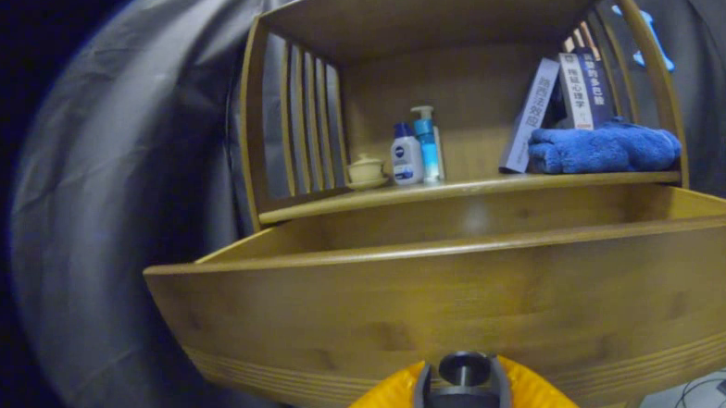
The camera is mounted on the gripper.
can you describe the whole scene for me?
a wooden cabinet with slatted sides has its drawer pulled open, with orange and black gripper fingers at the drawer's round knob. on the shelf above there's a pale lidded cup, a few toiletry bottles, some books and a blue towel. dark, wrinkled fabric hangs in the background.
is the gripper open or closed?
closed around the knob
What distance is the point at [472, 187] from the camera at? (in mm)
277 mm.
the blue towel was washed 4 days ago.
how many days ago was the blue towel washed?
4 days ago
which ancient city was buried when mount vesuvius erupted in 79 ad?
the roman city of pompeii was buried by the eruption, along with nearby herculaneum.
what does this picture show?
it shows a wooden cabinet with an open drawer and a shelf holding bottles, books, a lidded cup and a blue towel.
